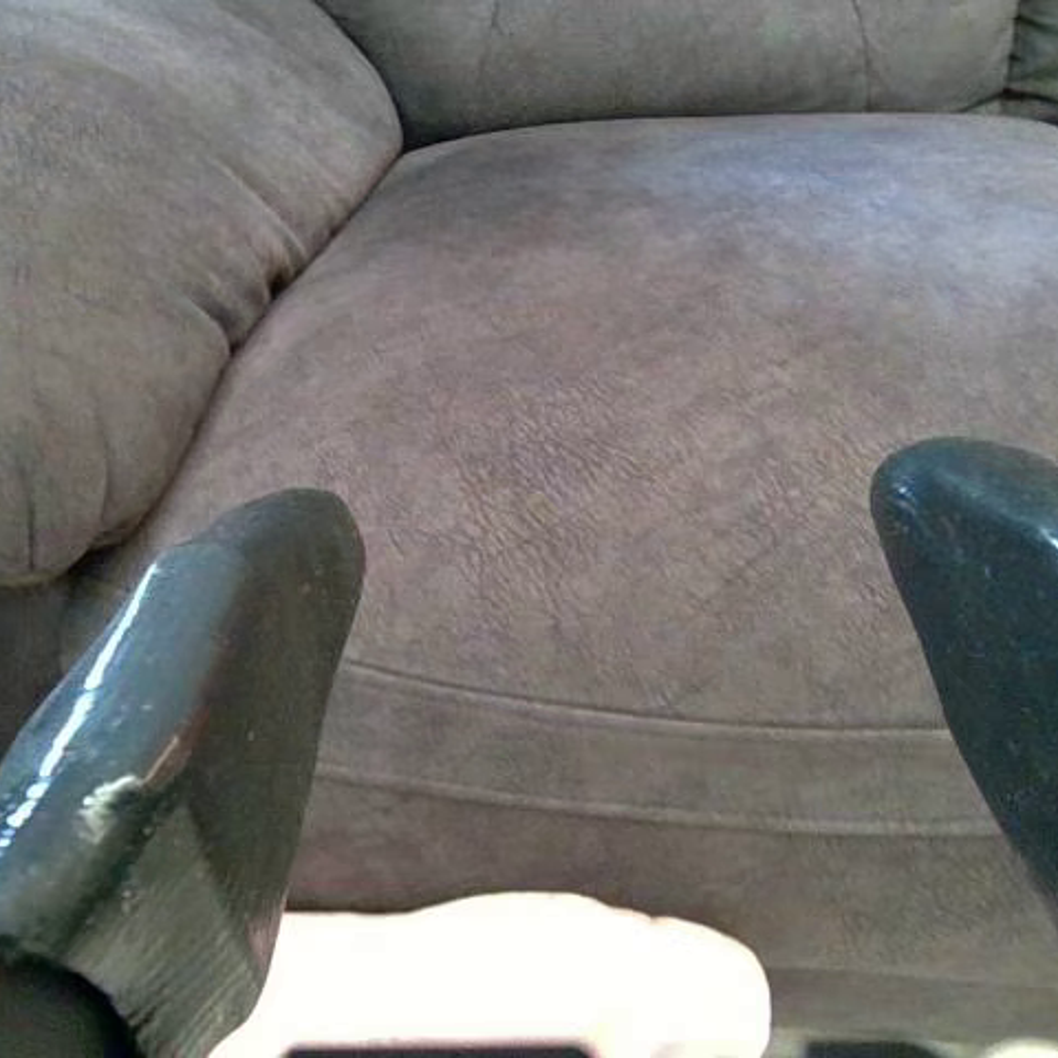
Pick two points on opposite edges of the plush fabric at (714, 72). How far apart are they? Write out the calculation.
Actual size ≈ 43.9 cm
Edges: (382, 72), (1003, 72)
Apparent size = 1003 - 382 = 621 px
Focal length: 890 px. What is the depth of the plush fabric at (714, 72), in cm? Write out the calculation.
Depth = focal length * actual size / apparent size = 890 * 43.9 / 621 = 62.9 cm
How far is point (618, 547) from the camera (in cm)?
28.6
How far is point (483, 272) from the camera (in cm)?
38.8
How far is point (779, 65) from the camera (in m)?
0.61
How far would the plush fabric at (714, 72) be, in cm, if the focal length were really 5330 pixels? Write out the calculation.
Depth = focal length * actual size / apparent size = 5330 * 43.9 / 621 = 376.8 cm
